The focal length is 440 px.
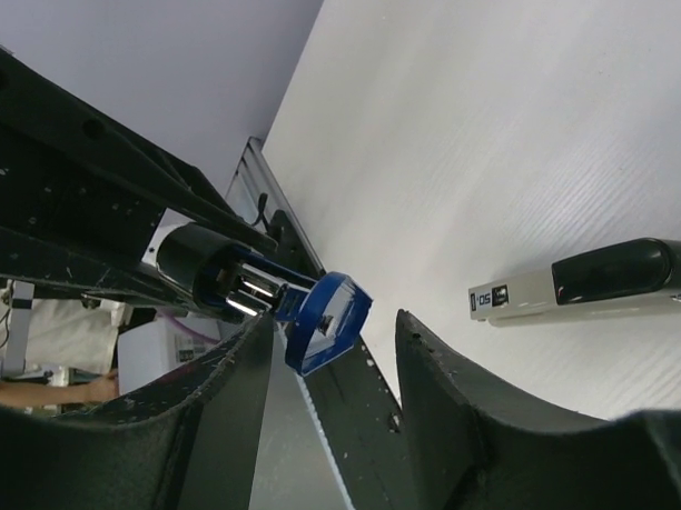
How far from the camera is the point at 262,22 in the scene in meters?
0.677

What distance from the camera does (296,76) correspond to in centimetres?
67.1

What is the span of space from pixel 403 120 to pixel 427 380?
1.311ft

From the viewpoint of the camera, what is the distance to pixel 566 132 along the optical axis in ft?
1.012

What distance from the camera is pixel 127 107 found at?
682 millimetres

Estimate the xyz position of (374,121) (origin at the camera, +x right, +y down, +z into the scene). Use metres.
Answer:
(0.039, -0.151, 0.496)

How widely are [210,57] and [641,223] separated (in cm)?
63.9

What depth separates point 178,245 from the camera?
155 mm

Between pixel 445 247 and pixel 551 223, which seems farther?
pixel 445 247

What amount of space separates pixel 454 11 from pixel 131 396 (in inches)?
17.59

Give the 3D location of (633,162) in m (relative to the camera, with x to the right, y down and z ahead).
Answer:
(0.184, -0.058, 0.270)

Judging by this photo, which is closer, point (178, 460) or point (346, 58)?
point (178, 460)

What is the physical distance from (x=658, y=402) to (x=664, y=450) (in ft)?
0.897

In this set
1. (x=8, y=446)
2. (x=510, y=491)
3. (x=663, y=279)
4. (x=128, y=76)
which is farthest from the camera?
(x=128, y=76)

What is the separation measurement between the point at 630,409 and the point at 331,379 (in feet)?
1.006

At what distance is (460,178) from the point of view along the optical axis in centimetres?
38.5

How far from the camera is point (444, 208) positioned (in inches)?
15.56

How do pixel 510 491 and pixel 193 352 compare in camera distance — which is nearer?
pixel 510 491

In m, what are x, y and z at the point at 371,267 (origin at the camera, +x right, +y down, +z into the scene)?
(0.033, 0.013, 0.470)

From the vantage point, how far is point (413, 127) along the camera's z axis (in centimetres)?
44.2

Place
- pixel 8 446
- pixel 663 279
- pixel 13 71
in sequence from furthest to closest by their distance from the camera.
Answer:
pixel 663 279 > pixel 13 71 > pixel 8 446

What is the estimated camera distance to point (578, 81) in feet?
1.004

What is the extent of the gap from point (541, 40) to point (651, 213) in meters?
0.163
